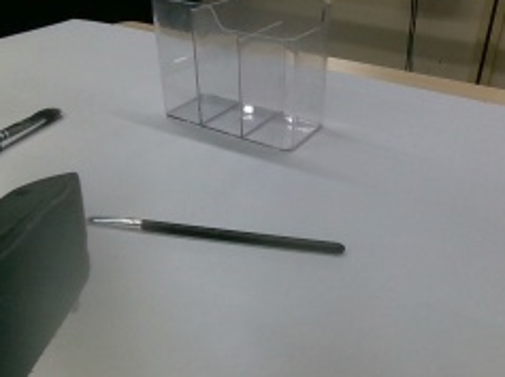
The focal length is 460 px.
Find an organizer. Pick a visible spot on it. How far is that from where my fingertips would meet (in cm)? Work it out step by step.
Where the fingertips would meet: pixel (306, 183), depth: about 11.2 cm
Organizer: pixel (241, 37), depth: about 31.7 cm
Ahead = object depth - fingertip depth = 31.7 - 11.2 = 20.5 cm
Right of the fingertips: about -2.8 cm
Down from the fingertips: about -8.8 cm
Distance = sqrt(ahead^2 + right^2 + down^2) = sqrt(20.5^2 + (-2.8)^2 + (-8.8)^2) = 22.5 cm
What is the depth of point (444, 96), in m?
0.429
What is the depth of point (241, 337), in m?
0.203
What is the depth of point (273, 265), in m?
0.242
